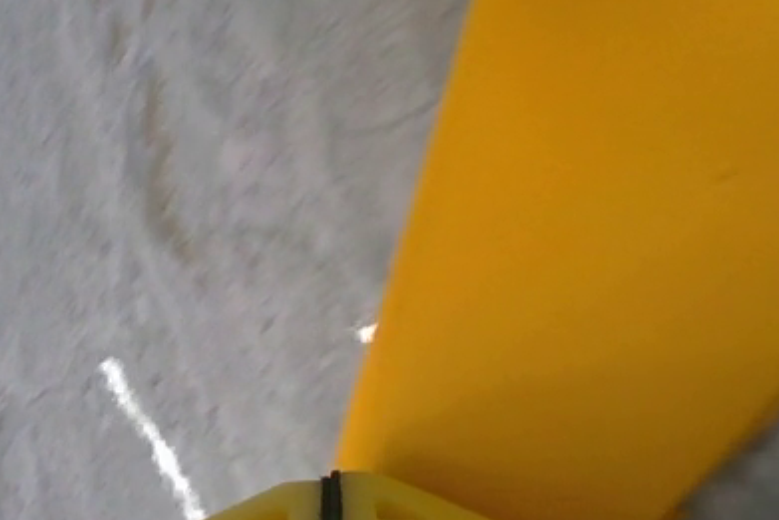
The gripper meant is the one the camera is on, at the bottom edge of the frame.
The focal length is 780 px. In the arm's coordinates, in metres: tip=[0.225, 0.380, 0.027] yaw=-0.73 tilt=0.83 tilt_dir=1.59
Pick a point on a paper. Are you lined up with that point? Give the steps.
Paper: pixel (638, 204)
Going straight down, the gripper lands at: (369, 504)
Error right in the picture: about 0.036 m
Error up in the picture: about 0.035 m
Picture right, in the arm's axes = (cos(yaw), sin(yaw)) = (cos(-0.73), sin(-0.73)) = (0.745, -0.667)
Picture up, in the arm's axes = (-sin(yaw), cos(yaw)) = (0.667, 0.745)
Move = error right * picture right + error up * picture up = 0.036 * (0.745, -0.667) + 0.035 * (0.667, 0.745) = (0.050, 0.002) m
Goal = tip + move = (0.225, 0.380) + (0.050, 0.002) = (0.275, 0.382) m
Length of the move = sqrt(0.050^2 + 0.002^2) = 0.050 m
Lined up (within 0.02 m)? 0.050 >= 0.02, so no
